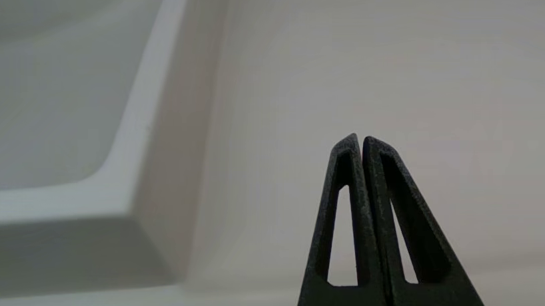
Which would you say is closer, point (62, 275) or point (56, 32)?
point (62, 275)

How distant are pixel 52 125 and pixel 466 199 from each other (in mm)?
288

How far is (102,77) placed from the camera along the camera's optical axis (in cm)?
36.0

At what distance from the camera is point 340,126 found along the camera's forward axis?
0.828 ft

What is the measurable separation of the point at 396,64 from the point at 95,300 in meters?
0.22

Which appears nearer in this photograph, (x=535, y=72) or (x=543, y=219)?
(x=543, y=219)

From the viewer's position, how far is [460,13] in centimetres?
30.4

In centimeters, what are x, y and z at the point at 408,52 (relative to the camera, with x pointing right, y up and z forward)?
(9.3, 6.9, 28.6)

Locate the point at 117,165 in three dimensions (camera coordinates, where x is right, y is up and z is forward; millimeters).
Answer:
(-59, -5, 175)

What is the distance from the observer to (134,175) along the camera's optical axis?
0.561ft

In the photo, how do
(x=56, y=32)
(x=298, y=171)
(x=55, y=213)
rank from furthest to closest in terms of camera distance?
(x=56, y=32) → (x=298, y=171) → (x=55, y=213)

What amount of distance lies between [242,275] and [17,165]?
19.5cm

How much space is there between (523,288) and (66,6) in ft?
1.38

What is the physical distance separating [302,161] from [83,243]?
11.4 centimetres

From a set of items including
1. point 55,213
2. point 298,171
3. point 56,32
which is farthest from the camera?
point 56,32

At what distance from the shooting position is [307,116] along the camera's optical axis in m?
0.26

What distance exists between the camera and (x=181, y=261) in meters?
0.20

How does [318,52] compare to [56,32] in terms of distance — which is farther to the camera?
[56,32]

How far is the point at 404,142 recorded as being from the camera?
0.780 feet

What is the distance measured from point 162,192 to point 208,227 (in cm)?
4.2

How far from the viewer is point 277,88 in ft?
0.93

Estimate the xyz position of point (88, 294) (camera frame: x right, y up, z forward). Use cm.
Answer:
(-8.0, -6.2, 19.8)

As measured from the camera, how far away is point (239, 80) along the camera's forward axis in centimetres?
29.4
